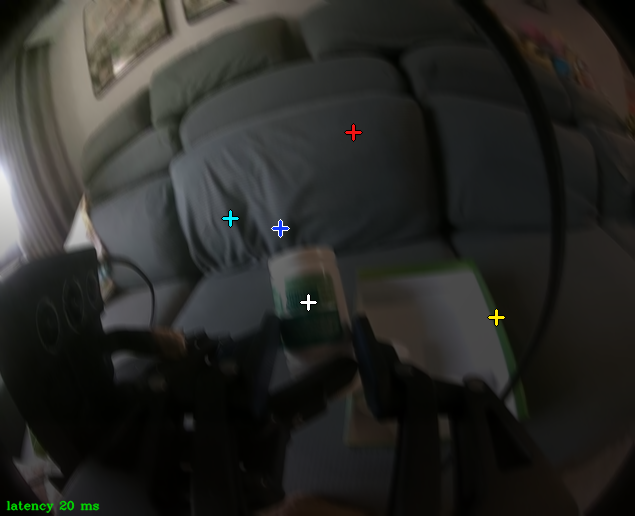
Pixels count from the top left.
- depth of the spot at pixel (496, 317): 0.263 m
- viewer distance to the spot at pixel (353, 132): 0.458 m
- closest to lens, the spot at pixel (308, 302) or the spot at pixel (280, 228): The spot at pixel (308, 302)
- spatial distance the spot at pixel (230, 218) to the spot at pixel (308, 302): 0.513 m
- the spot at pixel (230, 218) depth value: 0.567 m
